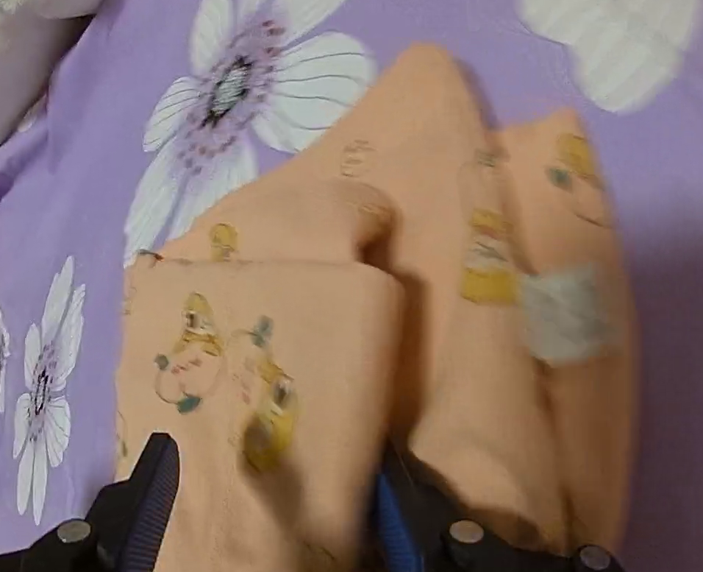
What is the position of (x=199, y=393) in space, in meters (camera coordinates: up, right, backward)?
(-0.038, -0.054, -0.152)

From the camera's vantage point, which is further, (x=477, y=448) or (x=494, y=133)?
(x=494, y=133)

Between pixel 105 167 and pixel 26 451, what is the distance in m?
0.31

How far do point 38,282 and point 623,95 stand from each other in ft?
1.82

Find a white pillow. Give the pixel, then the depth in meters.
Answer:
(13, 20), 0.295 meters

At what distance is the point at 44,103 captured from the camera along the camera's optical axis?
42.9cm

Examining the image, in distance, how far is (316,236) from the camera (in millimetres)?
137

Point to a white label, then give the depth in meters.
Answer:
(561, 313), 0.095 meters

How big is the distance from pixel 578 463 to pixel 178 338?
0.490 feet

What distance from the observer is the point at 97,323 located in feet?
0.96

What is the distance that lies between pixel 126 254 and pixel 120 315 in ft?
0.15

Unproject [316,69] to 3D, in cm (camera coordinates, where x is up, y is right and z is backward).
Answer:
(10.5, -1.3, -20.2)

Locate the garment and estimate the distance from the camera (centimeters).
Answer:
[270,380], 12.7 centimeters

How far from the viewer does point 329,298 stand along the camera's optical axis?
12.0cm

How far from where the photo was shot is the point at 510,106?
0.426 ft

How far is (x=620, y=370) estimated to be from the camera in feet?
0.28

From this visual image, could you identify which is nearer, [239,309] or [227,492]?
[227,492]

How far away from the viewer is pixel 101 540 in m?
0.07

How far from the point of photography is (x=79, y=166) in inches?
16.21

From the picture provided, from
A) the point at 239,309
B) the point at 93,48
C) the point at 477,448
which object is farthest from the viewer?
the point at 93,48
